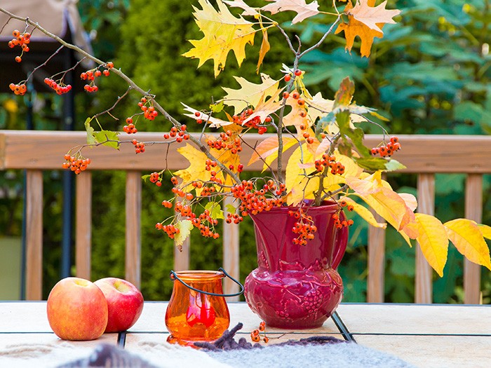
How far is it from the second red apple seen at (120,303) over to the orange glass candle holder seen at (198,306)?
0.4 ft
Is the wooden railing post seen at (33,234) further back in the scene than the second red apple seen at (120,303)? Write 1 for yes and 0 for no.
1
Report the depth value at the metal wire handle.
4.4 ft
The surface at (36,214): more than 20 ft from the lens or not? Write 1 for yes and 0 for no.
0
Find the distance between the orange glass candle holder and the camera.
4.4 ft
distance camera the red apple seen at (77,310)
4.3 ft
